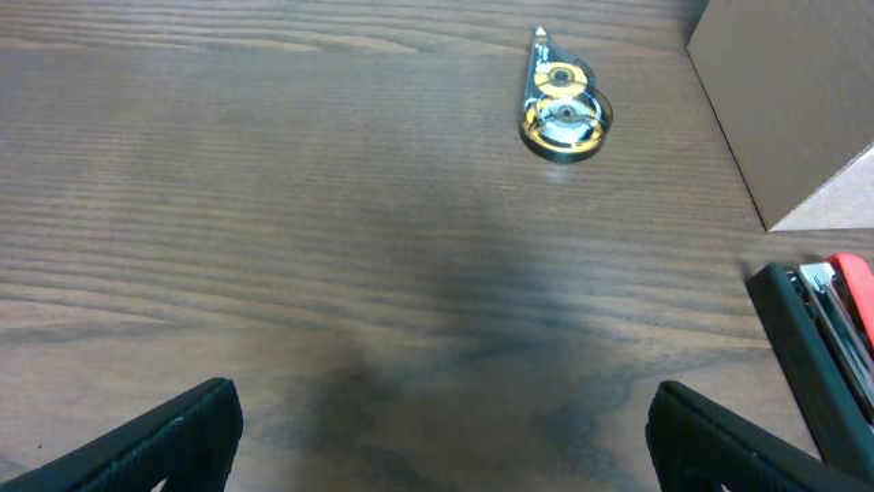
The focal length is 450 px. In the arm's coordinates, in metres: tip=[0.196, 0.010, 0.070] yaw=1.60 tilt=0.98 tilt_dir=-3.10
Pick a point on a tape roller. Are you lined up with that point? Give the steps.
Tape roller: pixel (566, 118)
Spot straight below the gripper: (441, 445)
Offset right in the picture ≈ 0.063 m
Offset up in the picture ≈ 0.153 m
Picture right, in the arm's axes = (cos(yaw), sin(yaw)) = (cos(1.60), sin(1.60)) = (-0.029, 1.000)
Picture up, in the arm's axes = (-sin(yaw), cos(yaw)) = (-1.000, -0.029)
Move = offset right × picture right + offset up × picture up = 0.063 × (-0.029, 1.000) + 0.153 × (-1.000, -0.029) = (-0.155, 0.059) m
New position = tip + move = (0.196, 0.010) + (-0.155, 0.059) = (0.041, 0.069) m
Length of the move = √((-0.155)² + 0.059²) = 0.166 m
Lined up (within 0.02 m)? 0.166 ≥ 0.02, so no
